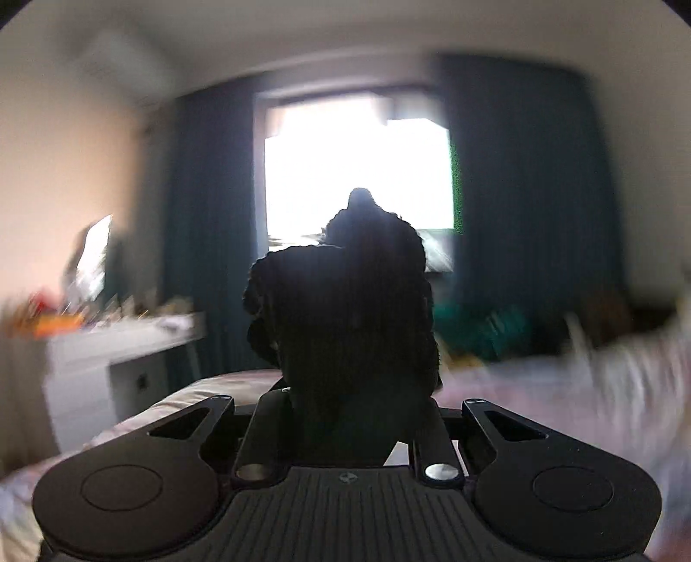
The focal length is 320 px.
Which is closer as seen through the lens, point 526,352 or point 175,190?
point 526,352

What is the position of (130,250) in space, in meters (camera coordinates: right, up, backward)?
(-1.490, 0.355, -1.789)

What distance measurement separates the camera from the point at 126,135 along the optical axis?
62.64 inches

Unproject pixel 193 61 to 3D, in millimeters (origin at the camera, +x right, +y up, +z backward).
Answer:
(-1216, 1863, -1746)

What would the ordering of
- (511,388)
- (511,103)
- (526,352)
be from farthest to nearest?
(511,103)
(526,352)
(511,388)

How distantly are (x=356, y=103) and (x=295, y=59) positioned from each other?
22.90 inches

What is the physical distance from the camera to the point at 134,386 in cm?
169.9

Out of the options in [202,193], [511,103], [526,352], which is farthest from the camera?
[202,193]

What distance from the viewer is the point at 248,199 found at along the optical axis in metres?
1.92

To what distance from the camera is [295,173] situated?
2110mm

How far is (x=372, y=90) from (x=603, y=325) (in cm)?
218.0

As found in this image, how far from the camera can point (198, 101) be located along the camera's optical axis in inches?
78.29

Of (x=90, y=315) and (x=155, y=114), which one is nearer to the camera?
(x=90, y=315)

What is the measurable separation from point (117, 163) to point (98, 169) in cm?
18.6

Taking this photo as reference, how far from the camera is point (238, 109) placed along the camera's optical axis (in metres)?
1.94

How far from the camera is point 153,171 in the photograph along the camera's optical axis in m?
1.95

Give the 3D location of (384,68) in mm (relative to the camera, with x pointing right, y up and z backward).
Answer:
(229, 1635, -1819)

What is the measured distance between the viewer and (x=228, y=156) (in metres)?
1.95

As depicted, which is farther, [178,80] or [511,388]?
[178,80]

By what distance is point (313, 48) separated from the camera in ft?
5.78

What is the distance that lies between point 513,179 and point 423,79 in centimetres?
86.8

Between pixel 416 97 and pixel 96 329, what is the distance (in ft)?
7.90

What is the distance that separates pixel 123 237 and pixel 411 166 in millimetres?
1976
